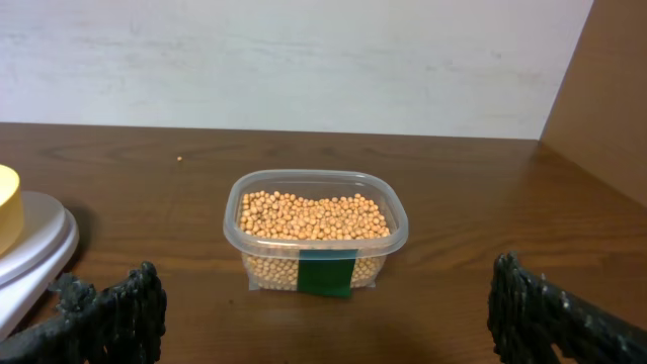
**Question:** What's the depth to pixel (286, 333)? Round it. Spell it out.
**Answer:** Ten inches.

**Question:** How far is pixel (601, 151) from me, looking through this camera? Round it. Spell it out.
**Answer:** Twenty-one inches.

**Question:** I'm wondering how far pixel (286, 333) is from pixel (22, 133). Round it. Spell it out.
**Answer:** Twenty-two inches.

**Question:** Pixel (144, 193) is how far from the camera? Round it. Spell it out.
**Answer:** Sixteen inches.

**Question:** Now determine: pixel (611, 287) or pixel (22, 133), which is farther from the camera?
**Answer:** Pixel (22, 133).

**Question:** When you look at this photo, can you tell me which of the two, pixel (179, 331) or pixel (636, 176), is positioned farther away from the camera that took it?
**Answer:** Pixel (636, 176).

